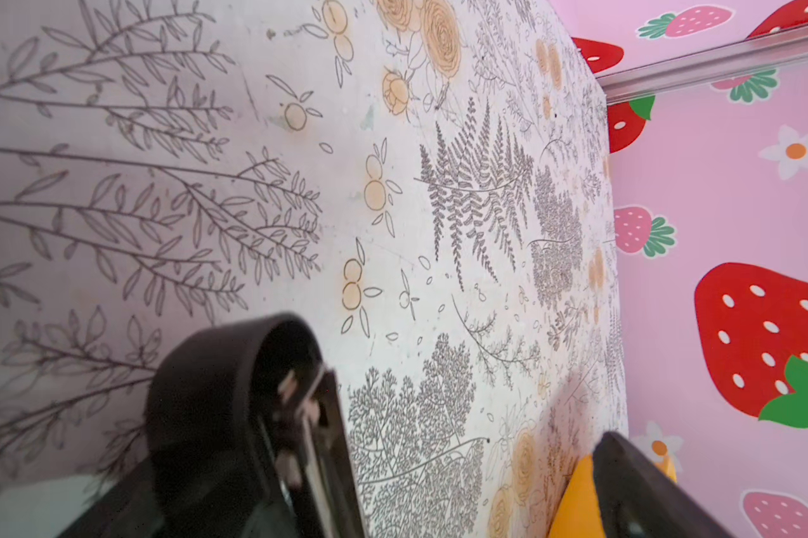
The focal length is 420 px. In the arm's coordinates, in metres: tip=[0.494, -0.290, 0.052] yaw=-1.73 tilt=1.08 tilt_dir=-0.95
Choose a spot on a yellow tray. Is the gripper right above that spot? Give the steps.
Yellow tray: pixel (575, 523)
Where the gripper would land: (274, 425)
Offset right in the picture ≈ 0.233 m
Offset up in the picture ≈ -0.100 m
Picture right, in the arm's axes = (cos(yaw), sin(yaw)) = (cos(-1.73), sin(-1.73)) = (-0.159, -0.987)
Picture up, in the arm's axes = (-sin(yaw), cos(yaw)) = (0.987, -0.159)
Move = offset right · picture right + offset up · picture up = 0.233 · (-0.159, -0.987) + (-0.100) · (0.987, -0.159) = (-0.136, -0.214) m
Goal = tip + move = (0.494, -0.290) + (-0.136, -0.214) = (0.358, -0.504) m
Distance to move = √((-0.136)² + (-0.214)²) = 0.254 m
Lined up (within 0.02 m)? 0.254 ≥ 0.02, so no
